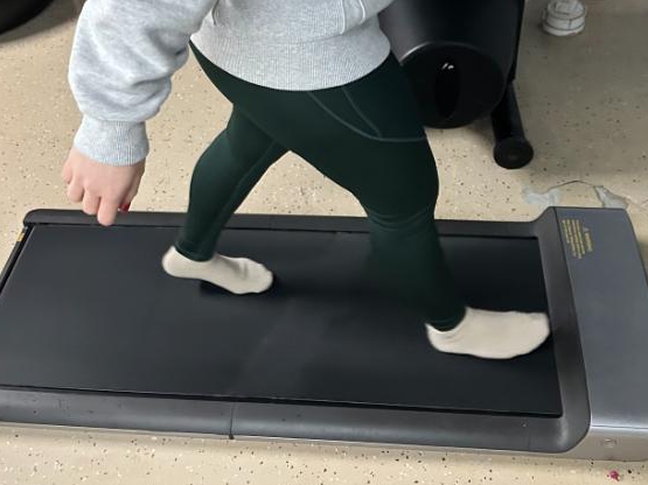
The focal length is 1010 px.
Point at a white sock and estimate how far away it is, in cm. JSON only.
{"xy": [493, 335], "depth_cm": 193.2}
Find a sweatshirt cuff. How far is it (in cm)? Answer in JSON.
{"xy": [112, 141], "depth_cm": 141.0}
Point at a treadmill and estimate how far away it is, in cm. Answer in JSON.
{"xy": [320, 342], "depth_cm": 200.6}
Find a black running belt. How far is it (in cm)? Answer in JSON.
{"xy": [265, 336], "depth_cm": 202.1}
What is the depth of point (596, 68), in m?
2.74
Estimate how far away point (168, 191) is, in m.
2.45
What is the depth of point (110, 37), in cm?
131.9
